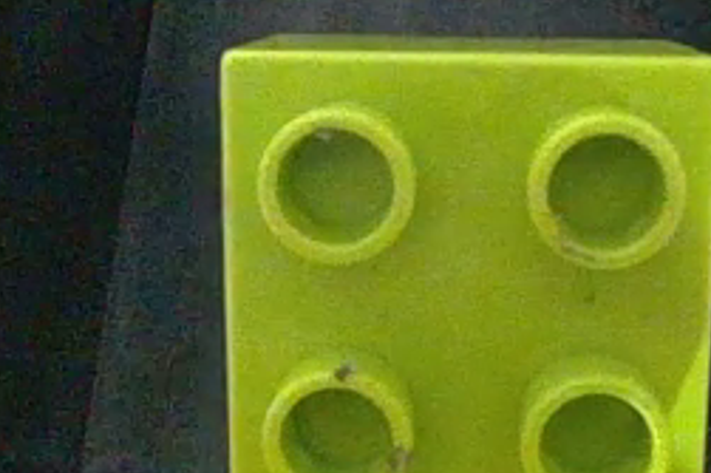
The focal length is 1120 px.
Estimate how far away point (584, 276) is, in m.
0.070
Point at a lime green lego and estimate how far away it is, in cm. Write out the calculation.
Pixel: (474, 222)
Opposite edges: (233, 443), (703, 443)
Span in the image = 703 - 233 = 470 px
Physical span ≈ 3.0 cm
Distance = focal length × physical span / span in the image = 1120 × 3.0 / 470 = 7.1 cm
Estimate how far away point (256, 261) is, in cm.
7.0
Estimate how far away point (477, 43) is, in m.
0.074
